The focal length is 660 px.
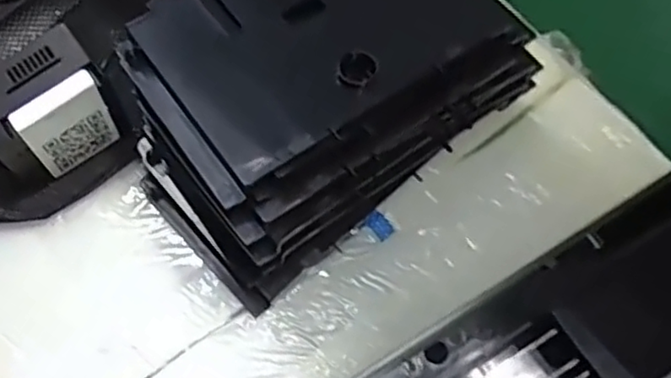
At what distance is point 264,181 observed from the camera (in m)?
0.323

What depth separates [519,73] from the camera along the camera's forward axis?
1.326ft

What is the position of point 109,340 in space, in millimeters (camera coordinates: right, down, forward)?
(-137, 92, 376)

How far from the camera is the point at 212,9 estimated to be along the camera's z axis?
358mm

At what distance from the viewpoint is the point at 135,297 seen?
385mm

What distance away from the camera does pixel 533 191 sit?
0.426 metres

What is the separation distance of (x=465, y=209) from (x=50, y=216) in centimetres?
25.9

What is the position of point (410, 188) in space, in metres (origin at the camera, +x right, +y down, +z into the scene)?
(0.043, 0.001, 0.427)

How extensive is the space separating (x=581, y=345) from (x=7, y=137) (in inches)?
11.84

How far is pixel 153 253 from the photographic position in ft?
1.301

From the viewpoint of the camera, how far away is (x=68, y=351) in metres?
0.372

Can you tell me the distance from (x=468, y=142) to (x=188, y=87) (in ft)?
0.634

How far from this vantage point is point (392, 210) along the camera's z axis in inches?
16.66

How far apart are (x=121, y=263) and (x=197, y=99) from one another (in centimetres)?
12.2

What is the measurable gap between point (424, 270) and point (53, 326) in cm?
23.1

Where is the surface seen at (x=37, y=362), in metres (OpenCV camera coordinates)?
(-0.182, 0.105, 0.368)

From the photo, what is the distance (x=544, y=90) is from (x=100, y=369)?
1.100ft

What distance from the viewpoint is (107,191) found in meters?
0.404

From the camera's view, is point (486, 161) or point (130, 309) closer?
point (130, 309)

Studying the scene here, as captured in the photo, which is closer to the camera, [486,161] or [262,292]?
[262,292]
